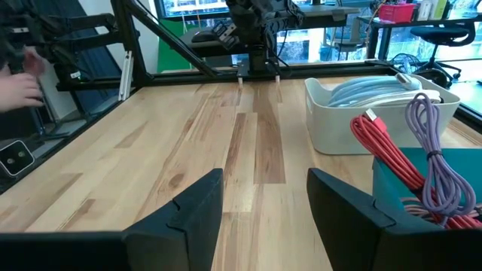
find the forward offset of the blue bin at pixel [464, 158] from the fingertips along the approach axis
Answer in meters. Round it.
about 0.13 m

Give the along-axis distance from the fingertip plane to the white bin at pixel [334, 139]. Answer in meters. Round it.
about 0.24 m

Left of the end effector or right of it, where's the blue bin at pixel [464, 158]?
right

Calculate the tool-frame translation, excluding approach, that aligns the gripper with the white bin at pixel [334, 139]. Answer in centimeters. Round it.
right by 12 cm, down by 7 cm

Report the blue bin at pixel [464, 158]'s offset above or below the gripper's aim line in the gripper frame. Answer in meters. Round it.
down by 0.05 m

